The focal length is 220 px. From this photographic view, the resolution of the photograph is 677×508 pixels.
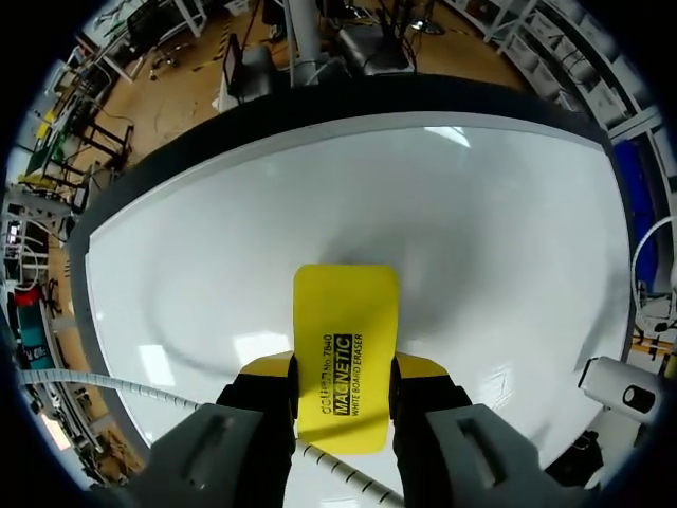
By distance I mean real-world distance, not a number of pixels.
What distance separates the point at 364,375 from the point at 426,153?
0.149 m

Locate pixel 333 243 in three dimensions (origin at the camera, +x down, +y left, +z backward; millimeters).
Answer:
(-9, 6, -142)

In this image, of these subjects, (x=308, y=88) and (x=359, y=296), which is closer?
(x=359, y=296)

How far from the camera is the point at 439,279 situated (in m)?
0.140

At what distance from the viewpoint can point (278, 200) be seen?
0.143 metres

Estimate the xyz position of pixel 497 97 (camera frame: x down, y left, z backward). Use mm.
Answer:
(-171, -163, -147)

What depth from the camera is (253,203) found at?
14.3 centimetres

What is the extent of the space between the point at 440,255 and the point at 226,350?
16.8 cm

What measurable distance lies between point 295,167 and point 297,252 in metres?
0.059

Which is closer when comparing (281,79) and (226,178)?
(226,178)

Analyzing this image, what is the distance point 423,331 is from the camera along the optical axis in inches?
5.49

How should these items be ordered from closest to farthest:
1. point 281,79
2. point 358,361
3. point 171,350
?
point 358,361
point 171,350
point 281,79

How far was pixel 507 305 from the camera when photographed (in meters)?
0.139

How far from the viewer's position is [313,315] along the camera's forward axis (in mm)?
90

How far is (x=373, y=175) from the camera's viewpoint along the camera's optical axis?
143 mm

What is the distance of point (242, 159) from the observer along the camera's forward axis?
144 millimetres

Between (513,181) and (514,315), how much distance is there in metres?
0.113
